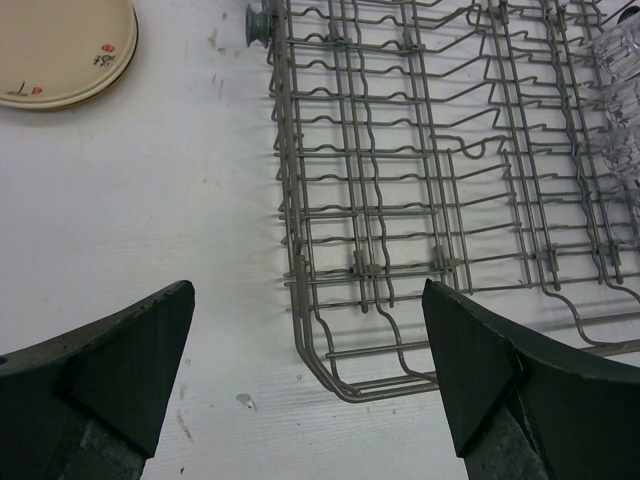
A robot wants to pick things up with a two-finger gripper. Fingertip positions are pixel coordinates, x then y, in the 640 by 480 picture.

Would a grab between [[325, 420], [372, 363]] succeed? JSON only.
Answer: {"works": true}

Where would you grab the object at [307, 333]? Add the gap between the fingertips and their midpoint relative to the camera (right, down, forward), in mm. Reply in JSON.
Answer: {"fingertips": [[316, 400], [346, 363]], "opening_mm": 32, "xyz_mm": [4, 96, 271]}

